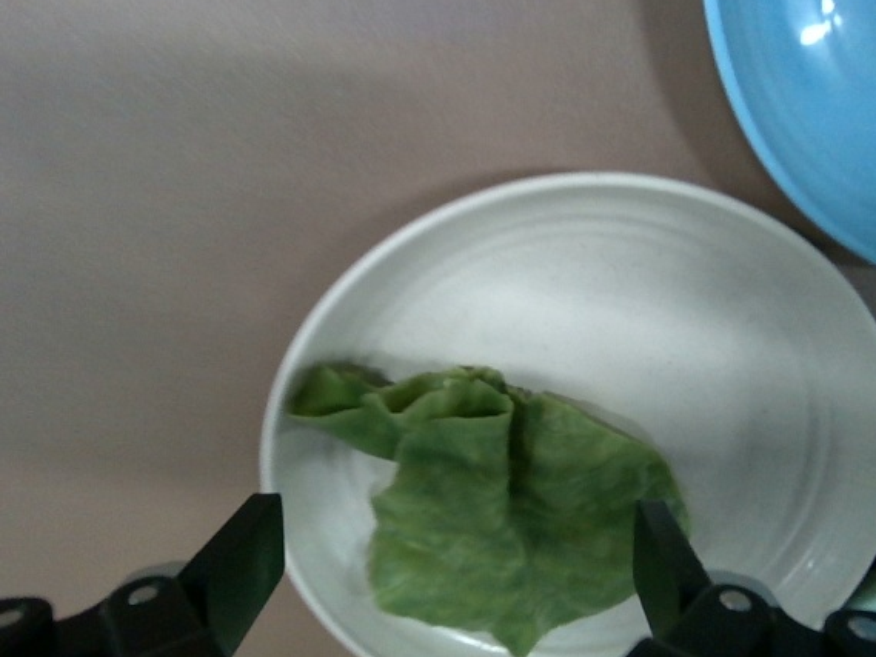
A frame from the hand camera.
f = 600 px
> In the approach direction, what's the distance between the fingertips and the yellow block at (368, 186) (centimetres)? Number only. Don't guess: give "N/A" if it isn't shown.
N/A
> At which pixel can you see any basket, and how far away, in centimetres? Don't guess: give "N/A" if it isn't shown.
N/A
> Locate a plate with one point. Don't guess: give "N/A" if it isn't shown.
(725, 342)
